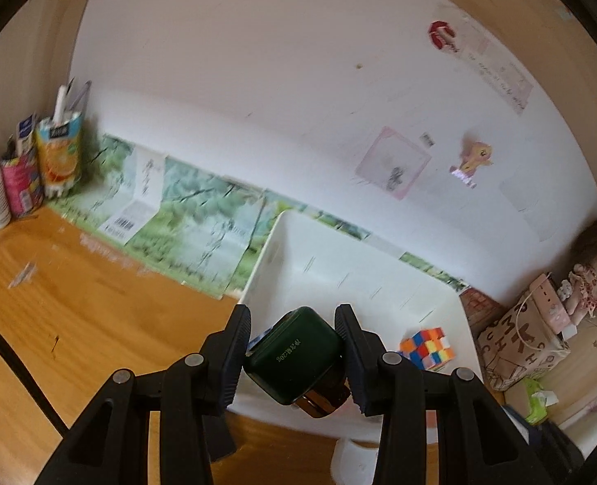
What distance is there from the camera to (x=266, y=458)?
0.17 metres

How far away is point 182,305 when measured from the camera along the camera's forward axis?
0.26m

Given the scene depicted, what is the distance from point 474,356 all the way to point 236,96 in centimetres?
45.0

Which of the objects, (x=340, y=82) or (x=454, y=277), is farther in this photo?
(x=454, y=277)

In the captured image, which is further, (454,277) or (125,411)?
(454,277)

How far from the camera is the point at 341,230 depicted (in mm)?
340

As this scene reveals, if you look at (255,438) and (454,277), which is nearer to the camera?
(255,438)

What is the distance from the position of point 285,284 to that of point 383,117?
0.25 m

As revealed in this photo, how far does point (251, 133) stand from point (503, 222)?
38.7 cm

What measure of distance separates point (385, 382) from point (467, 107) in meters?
0.31

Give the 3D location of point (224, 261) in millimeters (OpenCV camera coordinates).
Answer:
(-102, 26, 337)

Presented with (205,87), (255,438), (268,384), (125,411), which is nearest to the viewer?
(125,411)

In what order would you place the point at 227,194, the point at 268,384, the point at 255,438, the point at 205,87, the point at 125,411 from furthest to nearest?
the point at 227,194
the point at 205,87
the point at 255,438
the point at 268,384
the point at 125,411

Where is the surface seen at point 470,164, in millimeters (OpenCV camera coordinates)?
(220, -100, 256)

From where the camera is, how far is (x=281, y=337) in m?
0.09

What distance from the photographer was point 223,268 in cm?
32.7

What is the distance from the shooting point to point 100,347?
17.7 centimetres

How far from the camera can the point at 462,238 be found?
12.63 inches

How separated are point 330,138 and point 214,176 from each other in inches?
6.23

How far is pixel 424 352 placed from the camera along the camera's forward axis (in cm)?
28.0

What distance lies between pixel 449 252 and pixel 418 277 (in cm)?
6.4

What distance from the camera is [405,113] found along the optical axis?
9.60 inches

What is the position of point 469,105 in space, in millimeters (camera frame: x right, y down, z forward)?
(207, -166, 219)
